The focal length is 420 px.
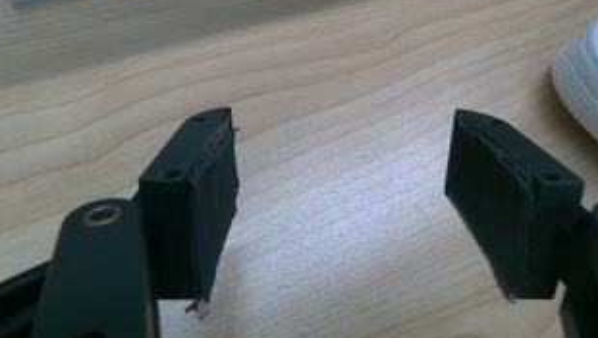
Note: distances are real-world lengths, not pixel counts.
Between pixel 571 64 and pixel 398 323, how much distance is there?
0.135 meters

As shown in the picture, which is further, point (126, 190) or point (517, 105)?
point (517, 105)

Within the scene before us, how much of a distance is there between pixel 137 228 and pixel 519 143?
7.7cm

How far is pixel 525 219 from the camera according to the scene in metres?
0.076

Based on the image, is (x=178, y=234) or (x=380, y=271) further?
(x=380, y=271)

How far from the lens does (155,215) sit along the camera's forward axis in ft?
0.254

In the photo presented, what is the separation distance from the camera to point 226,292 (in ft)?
0.442

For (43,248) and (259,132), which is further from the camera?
(259,132)

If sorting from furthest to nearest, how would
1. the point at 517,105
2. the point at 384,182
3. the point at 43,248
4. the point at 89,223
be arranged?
the point at 517,105, the point at 384,182, the point at 43,248, the point at 89,223

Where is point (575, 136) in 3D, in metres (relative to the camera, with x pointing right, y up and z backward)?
(0.127, 0.015, -0.185)

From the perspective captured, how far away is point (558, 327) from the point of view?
0.142 metres

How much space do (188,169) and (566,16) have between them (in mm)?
243

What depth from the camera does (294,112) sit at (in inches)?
6.71

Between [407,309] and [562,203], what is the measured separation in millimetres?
78

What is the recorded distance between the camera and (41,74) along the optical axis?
16.3 centimetres

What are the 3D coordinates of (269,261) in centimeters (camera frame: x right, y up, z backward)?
(-1.0, -3.0, -14.1)

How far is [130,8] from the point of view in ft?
0.606

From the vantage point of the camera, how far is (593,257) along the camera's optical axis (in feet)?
0.217

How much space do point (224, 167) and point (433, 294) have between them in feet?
0.290

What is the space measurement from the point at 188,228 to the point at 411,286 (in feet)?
0.302

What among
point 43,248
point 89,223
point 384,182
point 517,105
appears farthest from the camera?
point 517,105

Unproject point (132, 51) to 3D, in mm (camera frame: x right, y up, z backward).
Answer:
(-69, 49, -174)

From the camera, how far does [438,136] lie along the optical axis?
175 mm
